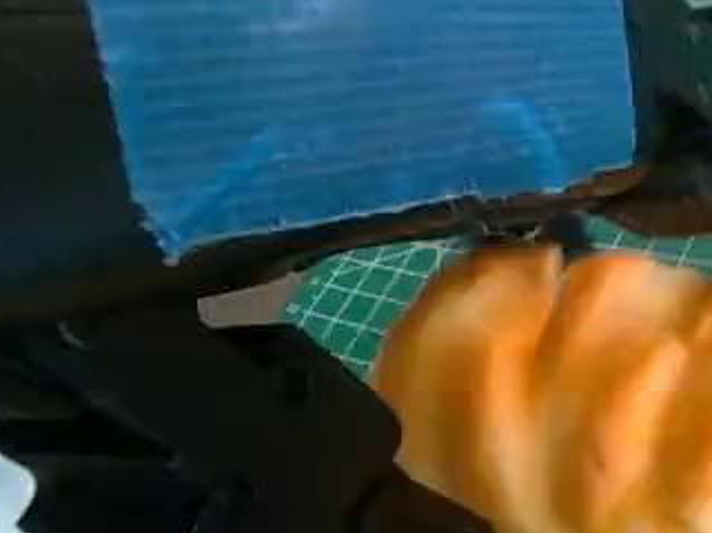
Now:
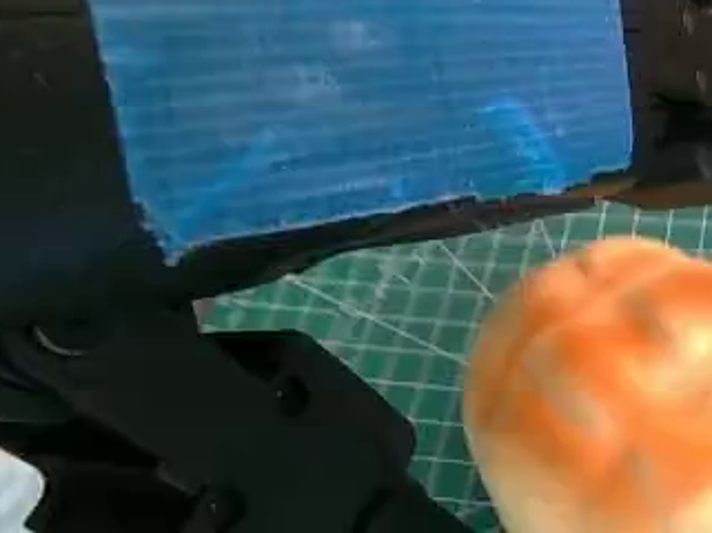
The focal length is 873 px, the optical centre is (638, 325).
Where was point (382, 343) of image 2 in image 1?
out of view
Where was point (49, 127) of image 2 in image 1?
on the gripper
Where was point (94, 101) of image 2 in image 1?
on the gripper
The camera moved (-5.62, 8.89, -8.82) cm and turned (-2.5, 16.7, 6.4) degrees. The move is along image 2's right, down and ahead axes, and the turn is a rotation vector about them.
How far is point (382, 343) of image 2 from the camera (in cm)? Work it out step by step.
In image 1: out of view, so can't triangulate
Estimated depth ≈ 23.3 cm
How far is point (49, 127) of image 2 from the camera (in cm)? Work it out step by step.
In image 1: it moves with the camera, so can't triangulate
Estimated depth ≈ 5.1 cm
